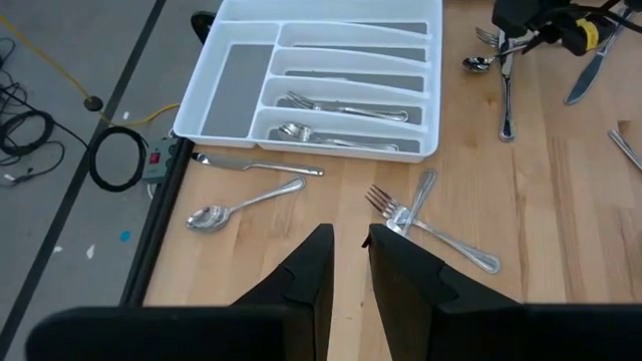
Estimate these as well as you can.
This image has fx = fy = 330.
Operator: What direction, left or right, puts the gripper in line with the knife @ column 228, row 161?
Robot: left
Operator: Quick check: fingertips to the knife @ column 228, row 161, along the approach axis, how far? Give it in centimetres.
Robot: 39.4 cm
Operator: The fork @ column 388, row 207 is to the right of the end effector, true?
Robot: yes
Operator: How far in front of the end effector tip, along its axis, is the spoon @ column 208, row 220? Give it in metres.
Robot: 0.319 m
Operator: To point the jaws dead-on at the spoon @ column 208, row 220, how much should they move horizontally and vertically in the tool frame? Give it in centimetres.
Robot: 17.6 cm left, 15.1 cm down
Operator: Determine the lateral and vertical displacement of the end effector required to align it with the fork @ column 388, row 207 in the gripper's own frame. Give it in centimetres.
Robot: 7.8 cm right, 12.7 cm down
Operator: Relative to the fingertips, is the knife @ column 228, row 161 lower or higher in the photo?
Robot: higher
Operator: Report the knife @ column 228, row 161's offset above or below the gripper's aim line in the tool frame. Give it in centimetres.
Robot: 8.6 cm down
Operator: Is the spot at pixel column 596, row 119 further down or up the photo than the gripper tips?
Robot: up
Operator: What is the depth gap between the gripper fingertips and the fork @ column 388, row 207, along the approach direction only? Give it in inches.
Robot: 12.3 in
